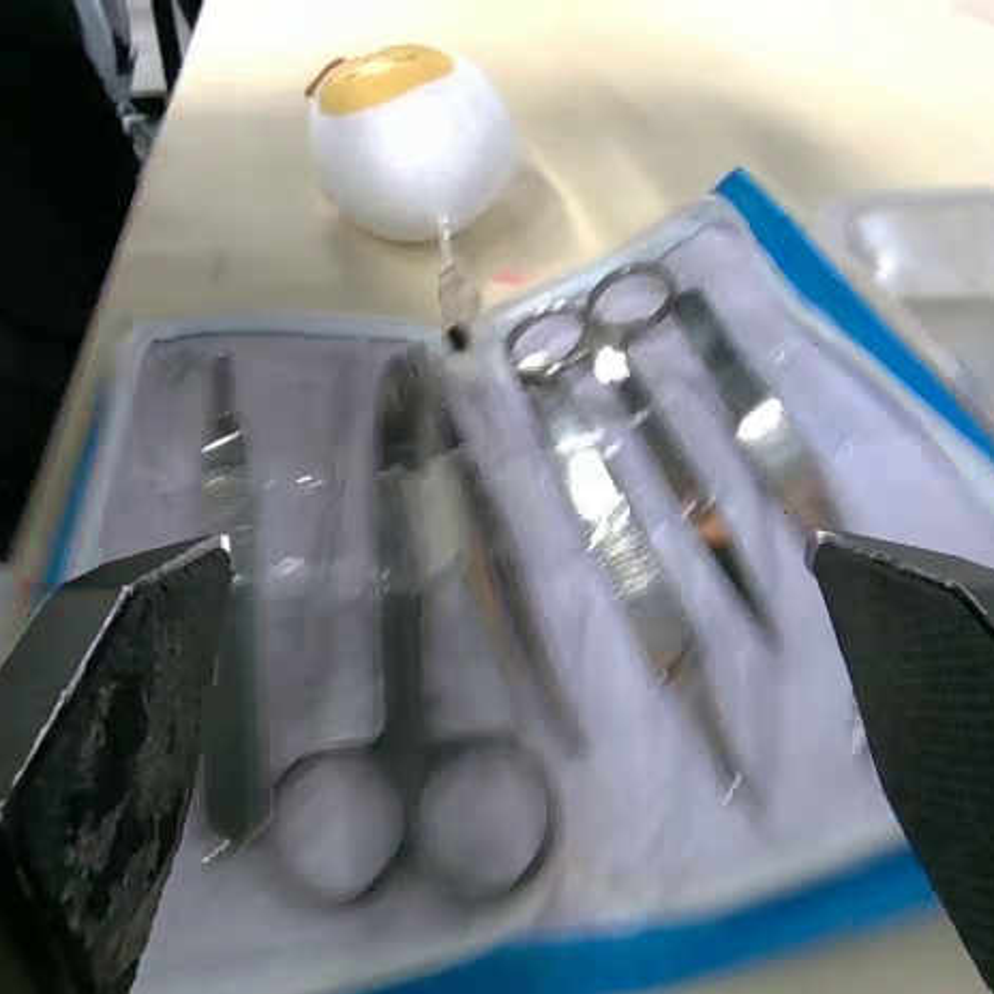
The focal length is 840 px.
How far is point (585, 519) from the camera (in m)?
0.17
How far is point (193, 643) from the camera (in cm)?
8.8
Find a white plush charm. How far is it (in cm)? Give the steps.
Pixel: (414, 148)
Opposite edges: (315, 166), (508, 118)
Size in the image = sqrt((508 - 315)^2 + (166 - 118)^2) = 199 px
Actual size: about 6.8 cm
Depth = focal length * actual size / size in the image = 840 * 6.8 / 199 = 28.7 cm
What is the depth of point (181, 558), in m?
0.09
